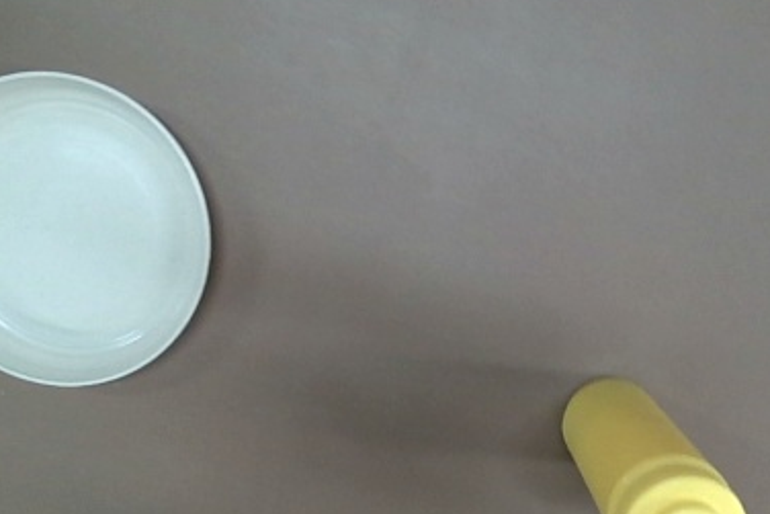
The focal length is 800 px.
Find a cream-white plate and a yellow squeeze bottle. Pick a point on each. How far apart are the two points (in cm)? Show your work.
Cream-white plate: pixel (52, 205), depth ~ 51.6 cm
Yellow squeeze bottle: pixel (670, 512), depth ~ 37.7 cm
Difference in the image plane ~ 39.3 cm
Depth difference = 51.6 - 37.7 = 13.9 cm
Straight-line distance = sqrt(difference in the image plane**2 + depth difference**2) = sqrt(39.3**2 + 13.9**2) = 41.7 cm
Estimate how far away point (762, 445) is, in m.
0.54
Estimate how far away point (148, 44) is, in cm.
49.7
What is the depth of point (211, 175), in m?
0.51
